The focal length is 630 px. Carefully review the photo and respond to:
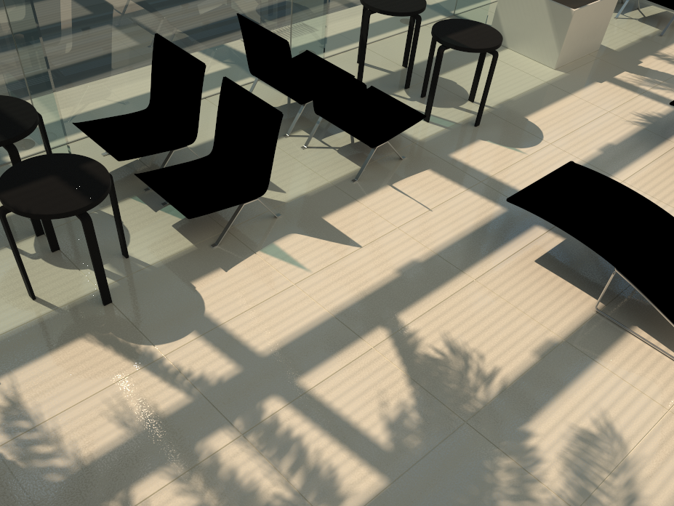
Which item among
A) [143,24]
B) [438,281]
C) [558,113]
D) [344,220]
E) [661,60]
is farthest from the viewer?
[661,60]

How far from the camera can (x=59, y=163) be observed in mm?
4301

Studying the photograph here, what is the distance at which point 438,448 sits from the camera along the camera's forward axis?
3707mm

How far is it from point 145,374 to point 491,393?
2.25 m

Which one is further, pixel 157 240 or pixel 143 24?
pixel 143 24

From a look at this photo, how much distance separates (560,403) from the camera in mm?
4074

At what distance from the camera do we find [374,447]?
367 centimetres

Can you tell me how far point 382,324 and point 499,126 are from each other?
3258mm

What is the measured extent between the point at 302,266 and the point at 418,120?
202 cm

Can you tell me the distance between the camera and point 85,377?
389cm

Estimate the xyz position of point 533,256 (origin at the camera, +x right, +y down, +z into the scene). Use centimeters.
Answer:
(159, 3, 527)

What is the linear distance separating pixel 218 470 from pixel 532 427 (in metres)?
1.97

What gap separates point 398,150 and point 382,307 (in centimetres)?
221

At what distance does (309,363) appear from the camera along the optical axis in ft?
13.6

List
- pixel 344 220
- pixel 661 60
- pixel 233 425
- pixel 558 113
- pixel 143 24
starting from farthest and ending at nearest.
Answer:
pixel 661 60 > pixel 558 113 > pixel 143 24 > pixel 344 220 > pixel 233 425

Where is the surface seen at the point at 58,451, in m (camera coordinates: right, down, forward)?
(-1.60, 1.12, 3.46)

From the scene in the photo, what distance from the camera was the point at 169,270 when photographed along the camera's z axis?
475cm

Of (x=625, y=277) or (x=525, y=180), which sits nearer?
(x=625, y=277)

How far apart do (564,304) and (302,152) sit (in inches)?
109

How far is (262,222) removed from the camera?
5.30m

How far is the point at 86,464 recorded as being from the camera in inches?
134

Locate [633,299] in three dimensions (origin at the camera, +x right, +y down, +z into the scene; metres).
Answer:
(2.29, 0.36, 4.96)
